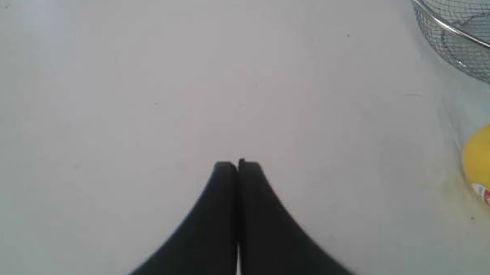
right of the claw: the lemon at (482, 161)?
Yep
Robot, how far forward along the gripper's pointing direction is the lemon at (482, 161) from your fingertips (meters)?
0.117 m
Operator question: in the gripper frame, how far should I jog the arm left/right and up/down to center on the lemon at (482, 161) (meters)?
0.153 m to the right and 0.061 m down
